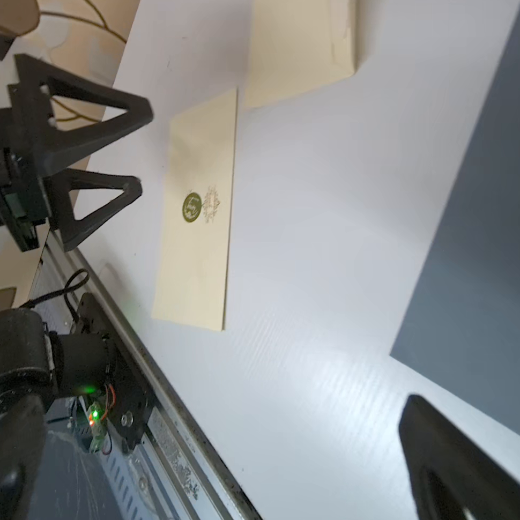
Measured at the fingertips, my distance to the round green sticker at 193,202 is 289 millimeters.
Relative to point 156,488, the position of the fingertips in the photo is higher.
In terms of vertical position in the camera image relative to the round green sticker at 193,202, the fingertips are further down.
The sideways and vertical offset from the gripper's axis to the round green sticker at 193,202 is 28 millimeters left and 68 millimeters down.
